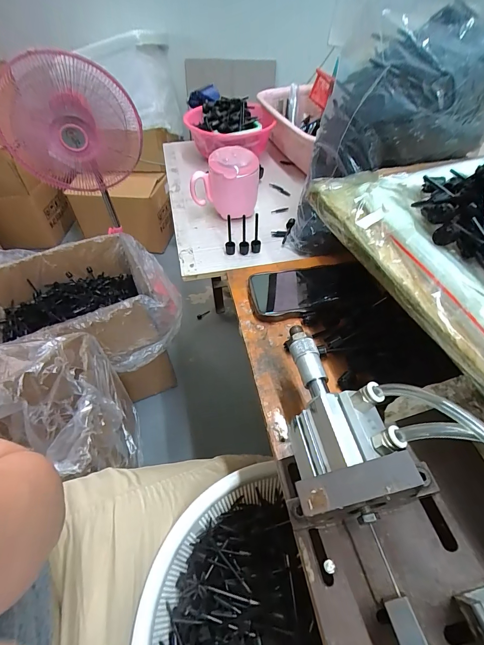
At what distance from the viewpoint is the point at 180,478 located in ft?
1.568

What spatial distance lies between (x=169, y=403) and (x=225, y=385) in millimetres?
209

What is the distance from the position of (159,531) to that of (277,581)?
154 millimetres

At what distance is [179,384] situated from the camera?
1164mm

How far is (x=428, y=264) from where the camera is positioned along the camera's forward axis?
24.0 centimetres

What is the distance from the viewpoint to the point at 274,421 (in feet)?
1.039

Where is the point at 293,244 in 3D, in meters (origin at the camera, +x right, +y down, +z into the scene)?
(0.078, -0.119, 0.487)

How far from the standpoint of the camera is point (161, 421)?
1108 mm

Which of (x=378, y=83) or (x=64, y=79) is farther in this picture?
(x=64, y=79)

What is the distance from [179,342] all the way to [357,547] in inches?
42.81

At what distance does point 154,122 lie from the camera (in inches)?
55.71

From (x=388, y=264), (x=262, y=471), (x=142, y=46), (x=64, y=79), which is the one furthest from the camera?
(x=142, y=46)

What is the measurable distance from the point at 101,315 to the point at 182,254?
0.385m

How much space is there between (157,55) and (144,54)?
0.126 meters

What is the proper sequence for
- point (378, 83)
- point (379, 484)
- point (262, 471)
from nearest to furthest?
point (379, 484), point (378, 83), point (262, 471)

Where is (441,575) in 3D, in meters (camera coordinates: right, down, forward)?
(0.127, 0.162, 0.204)

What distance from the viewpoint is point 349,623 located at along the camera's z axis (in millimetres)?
205

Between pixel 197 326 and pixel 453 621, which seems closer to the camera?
pixel 453 621

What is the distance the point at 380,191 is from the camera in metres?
0.298

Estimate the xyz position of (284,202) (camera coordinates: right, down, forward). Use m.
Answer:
(0.080, -0.226, 0.598)

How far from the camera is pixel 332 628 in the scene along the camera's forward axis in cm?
20.7

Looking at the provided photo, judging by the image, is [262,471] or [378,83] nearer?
[378,83]

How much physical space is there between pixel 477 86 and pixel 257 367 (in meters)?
0.358
